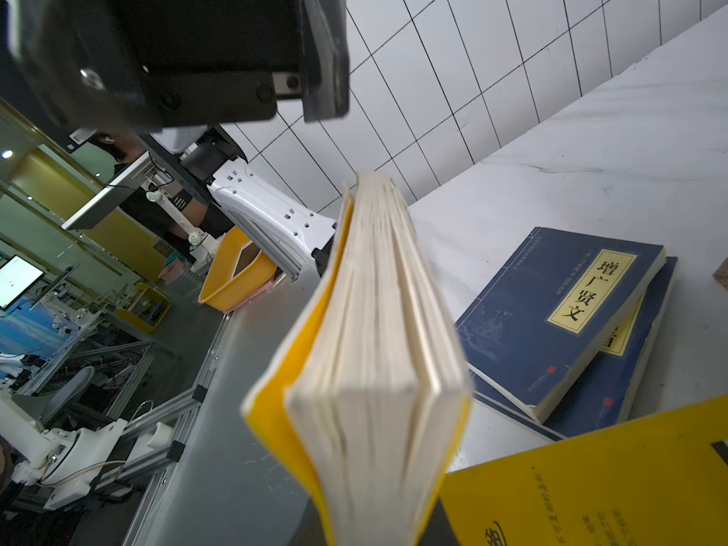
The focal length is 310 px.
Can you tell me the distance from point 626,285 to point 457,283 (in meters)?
0.202

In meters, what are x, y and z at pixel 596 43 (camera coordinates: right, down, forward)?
(0.416, -0.382, 0.530)

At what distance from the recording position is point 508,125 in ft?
2.007

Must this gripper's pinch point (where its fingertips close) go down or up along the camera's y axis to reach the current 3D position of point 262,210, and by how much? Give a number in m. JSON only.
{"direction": "up", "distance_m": 0.130}

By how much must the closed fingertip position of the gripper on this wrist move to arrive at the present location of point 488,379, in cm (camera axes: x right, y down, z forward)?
(11.6, 4.4, 19.3)

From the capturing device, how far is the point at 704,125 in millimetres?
356

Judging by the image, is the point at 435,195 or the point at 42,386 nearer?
the point at 435,195

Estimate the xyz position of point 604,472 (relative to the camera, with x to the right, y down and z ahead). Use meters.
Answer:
(0.131, 0.101, 0.162)

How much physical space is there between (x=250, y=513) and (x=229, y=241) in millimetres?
816

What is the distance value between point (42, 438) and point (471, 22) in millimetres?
1156

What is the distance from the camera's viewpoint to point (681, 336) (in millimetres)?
248

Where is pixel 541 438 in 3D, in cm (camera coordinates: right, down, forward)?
(15.5, 13.5, 26.2)

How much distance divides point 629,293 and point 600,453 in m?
0.154

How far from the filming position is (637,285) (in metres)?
0.257

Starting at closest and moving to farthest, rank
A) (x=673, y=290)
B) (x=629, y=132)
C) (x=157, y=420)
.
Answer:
1. (x=673, y=290)
2. (x=629, y=132)
3. (x=157, y=420)

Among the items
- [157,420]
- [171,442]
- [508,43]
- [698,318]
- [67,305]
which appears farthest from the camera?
[67,305]

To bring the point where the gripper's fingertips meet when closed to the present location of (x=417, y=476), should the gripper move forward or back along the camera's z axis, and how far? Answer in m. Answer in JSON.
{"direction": "back", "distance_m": 0.037}

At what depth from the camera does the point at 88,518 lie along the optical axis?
704 mm

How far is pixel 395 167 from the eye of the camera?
66.4 centimetres

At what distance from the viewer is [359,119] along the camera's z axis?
1.989ft

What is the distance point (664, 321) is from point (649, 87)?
0.397m

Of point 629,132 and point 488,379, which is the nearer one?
point 488,379

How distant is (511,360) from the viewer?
282 millimetres

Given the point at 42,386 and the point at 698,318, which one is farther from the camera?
the point at 42,386

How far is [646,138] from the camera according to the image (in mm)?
396

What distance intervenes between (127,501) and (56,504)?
0.179m

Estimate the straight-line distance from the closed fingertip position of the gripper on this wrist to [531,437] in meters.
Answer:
0.242
